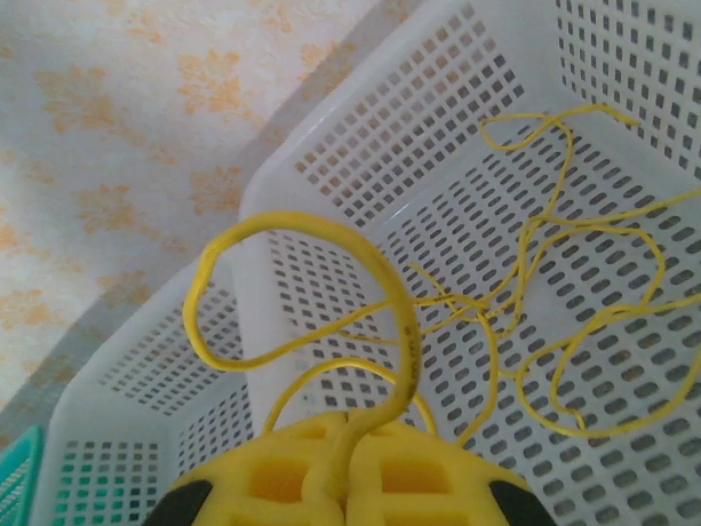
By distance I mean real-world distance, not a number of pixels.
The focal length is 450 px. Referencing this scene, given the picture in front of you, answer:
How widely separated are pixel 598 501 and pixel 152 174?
14.83 inches

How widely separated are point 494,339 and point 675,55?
16.9 cm

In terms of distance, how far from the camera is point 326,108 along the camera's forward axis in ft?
1.049

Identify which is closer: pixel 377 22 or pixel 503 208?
pixel 503 208

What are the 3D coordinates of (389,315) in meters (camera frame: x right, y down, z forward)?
(0.029, 0.039, 0.332)

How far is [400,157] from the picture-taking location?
0.345 m

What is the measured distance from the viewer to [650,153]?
0.252 metres

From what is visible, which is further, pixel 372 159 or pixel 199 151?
pixel 199 151

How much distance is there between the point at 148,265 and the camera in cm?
43.1

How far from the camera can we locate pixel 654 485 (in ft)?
0.650

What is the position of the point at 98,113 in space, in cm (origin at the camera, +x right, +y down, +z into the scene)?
(-18.8, -11.1, 33.0)

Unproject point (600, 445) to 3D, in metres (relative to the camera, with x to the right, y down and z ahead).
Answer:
(0.122, 0.089, 0.217)

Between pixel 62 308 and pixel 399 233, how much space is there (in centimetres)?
33.6

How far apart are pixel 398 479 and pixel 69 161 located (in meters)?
0.374

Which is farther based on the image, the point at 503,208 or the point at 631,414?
the point at 503,208

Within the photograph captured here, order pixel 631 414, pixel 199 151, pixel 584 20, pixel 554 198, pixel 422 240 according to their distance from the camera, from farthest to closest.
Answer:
1. pixel 199 151
2. pixel 422 240
3. pixel 554 198
4. pixel 584 20
5. pixel 631 414

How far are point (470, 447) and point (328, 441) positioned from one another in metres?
0.208

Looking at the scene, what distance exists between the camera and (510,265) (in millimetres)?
287

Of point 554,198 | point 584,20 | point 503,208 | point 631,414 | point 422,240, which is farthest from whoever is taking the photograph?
point 422,240

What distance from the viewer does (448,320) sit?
11.68 inches

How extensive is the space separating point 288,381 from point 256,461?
169 mm

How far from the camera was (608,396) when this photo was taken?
223 mm

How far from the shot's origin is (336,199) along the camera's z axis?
0.358m
